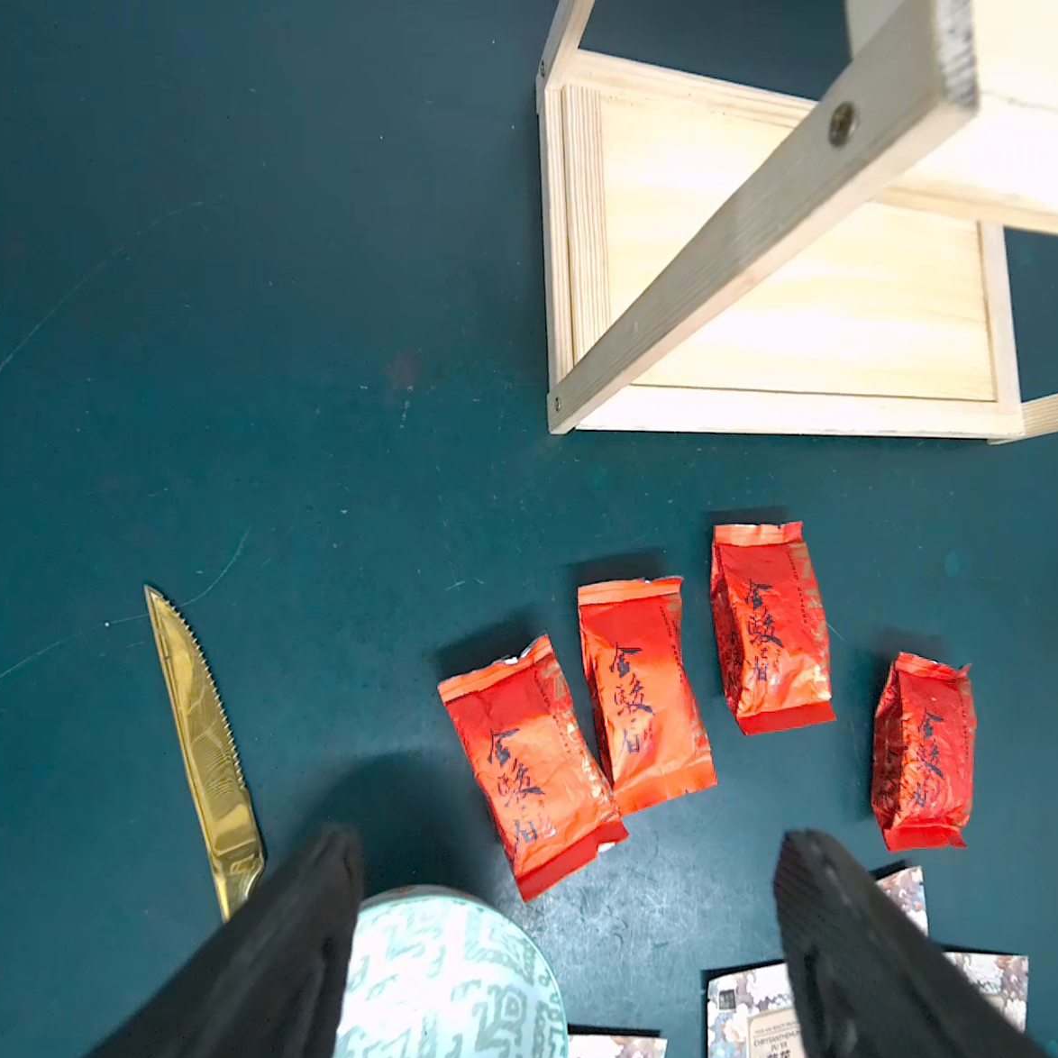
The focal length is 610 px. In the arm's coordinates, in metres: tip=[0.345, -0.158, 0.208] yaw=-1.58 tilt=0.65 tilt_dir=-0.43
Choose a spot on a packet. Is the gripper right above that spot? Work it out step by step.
Packet: at (511, 704)
Where the gripper would land: (449, 694)
Error right in the image ≈ 0.027 m
Error up in the image ≈ -0.005 m
Image right, in the arm's axes = (cos(yaw), sin(yaw)) = (cos(-1.58), sin(-1.58)) = (-0.009, -1.000)
Image up, in the arm's axes = (-sin(yaw), cos(yaw)) = (1.000, -0.009)
Move = error right × image right + error up × image up = 0.027 × (-0.009, -1.000) + (-0.005) × (1.000, -0.009) = (-0.005, -0.027) m
Goal = tip + move = (0.345, -0.158) + (-0.005, -0.027) = (0.340, -0.185) m
Distance to move = √((-0.005)² + (-0.027)²) = 0.027 m
Lined up (within 0.02 m)? 0.027 ≥ 0.02, so no
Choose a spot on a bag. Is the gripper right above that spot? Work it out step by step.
Bag: at (655, 752)
Where the gripper would land: (449, 694)
Error right in the image ≈ 0.097 m
Error up in the image ≈ -0.029 m
Image right, in the arm's axes = (cos(yaw), sin(yaw)) = (cos(-1.58), sin(-1.58)) = (-0.009, -1.000)
Image up, in the arm's axes = (-sin(yaw), cos(yaw)) = (1.000, -0.009)
Move = error right × image right + error up × image up = 0.097 × (-0.009, -1.000) + (-0.029) × (1.000, -0.009) = (-0.030, -0.097) m
Goal = tip + move = (0.345, -0.158) + (-0.030, -0.097) = (0.315, -0.255) m
Distance to move = √((-0.030)² + (-0.097)²) = 0.102 m
Lined up (within 0.02 m)? 0.102 ≥ 0.02, so no
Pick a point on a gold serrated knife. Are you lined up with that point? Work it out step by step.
Gold serrated knife: at (205, 734)
Where the gripper would land: (449, 694)
Error right in the image ≈ -0.099 m
Error up in the image ≈ -0.013 m
Image right, in the arm's axes = (cos(yaw), sin(yaw)) = (cos(-1.58), sin(-1.58)) = (-0.009, -1.000)
Image up, in the arm's axes = (-sin(yaw), cos(yaw)) = (1.000, -0.009)
Move = error right × image right + error up × image up = -0.099 × (-0.009, -1.000) + (-0.013) × (1.000, -0.009) = (-0.012, 0.099) m
Goal = tip + move = (0.345, -0.158) + (-0.012, 0.099) = (0.333, -0.059) m
Distance to move = √((-0.012)² + 0.099²) = 0.100 m
Lined up (within 0.02 m)? 0.100 ≥ 0.02, so no
